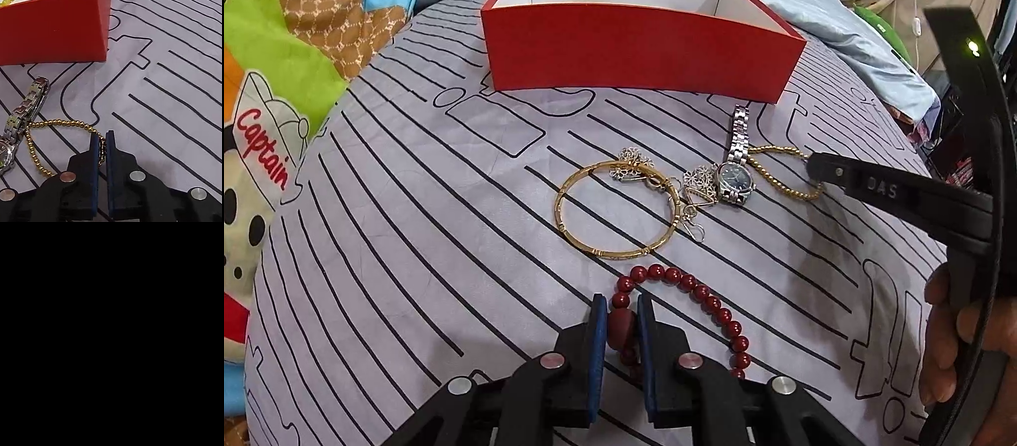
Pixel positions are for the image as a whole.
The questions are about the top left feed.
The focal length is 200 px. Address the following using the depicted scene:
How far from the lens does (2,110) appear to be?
0.485 ft

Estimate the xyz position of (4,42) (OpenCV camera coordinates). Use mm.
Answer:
(-88, -55, 138)

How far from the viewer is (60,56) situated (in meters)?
0.16

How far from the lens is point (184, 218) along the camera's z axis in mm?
69

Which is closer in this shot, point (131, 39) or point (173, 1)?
point (131, 39)

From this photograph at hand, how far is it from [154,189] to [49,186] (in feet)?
0.14

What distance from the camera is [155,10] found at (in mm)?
184

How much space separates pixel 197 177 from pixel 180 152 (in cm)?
2.1

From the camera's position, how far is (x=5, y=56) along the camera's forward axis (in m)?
0.15

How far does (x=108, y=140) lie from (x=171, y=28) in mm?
126

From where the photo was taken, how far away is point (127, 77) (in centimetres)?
15.1

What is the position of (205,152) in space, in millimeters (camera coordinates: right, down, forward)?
(64, 29, 121)

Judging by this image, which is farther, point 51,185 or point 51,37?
point 51,37

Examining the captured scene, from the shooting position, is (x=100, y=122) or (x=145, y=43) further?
(x=145, y=43)

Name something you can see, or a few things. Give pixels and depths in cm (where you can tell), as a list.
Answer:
- gold bead chain (50,123)
- silver watch (7,146): 12.8 cm
- open red box (26,36): 13.2 cm

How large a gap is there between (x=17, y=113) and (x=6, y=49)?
0.194 ft

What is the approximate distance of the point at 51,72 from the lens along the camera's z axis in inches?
6.28

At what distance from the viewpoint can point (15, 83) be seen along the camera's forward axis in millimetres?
157
